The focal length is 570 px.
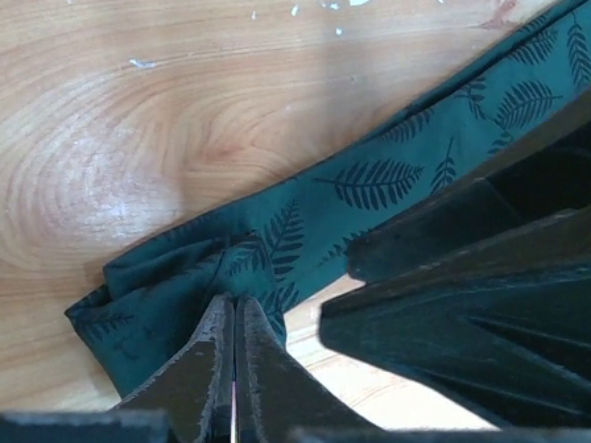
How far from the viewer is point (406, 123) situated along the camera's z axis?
0.198 metres

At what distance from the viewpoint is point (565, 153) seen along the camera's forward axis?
130mm

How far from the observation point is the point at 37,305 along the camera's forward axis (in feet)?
0.459

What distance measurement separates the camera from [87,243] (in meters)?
0.146

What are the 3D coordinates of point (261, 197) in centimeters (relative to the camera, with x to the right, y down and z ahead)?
(-1.0, -0.7, 16.9)

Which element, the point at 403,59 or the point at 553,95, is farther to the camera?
the point at 553,95

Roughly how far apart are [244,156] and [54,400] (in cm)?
8.7

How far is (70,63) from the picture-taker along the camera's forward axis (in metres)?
0.137

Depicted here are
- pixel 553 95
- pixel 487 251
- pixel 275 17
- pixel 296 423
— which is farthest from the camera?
pixel 553 95

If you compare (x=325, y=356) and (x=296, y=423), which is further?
(x=325, y=356)

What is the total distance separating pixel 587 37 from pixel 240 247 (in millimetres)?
188

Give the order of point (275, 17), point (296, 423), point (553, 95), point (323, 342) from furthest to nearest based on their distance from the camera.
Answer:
point (553, 95) → point (275, 17) → point (323, 342) → point (296, 423)

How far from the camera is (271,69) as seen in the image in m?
0.173

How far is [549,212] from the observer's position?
0.457 feet

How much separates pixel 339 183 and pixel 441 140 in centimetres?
4.5

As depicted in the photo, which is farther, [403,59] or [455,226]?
[403,59]

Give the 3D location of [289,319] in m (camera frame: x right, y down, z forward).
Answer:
(-0.002, 0.033, 0.190)

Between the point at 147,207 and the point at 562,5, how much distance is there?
0.199 metres

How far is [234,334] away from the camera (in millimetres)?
115

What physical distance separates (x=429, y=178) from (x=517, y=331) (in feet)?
0.296

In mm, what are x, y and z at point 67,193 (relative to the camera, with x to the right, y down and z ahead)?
(-58, -7, 141)

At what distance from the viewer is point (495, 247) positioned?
117 millimetres

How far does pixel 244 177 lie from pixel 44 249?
0.062 meters
